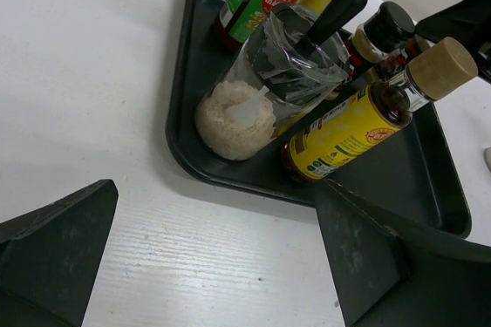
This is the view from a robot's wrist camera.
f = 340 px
The true length of the yellow-labelled bottle at (375, 113), not its pixel size, is 148 mm.
The camera depth at the yellow-labelled bottle at (375, 113) is 219 mm.
Edge to edge, the yellow-labelled bottle at (375, 113) spans 34 mm.
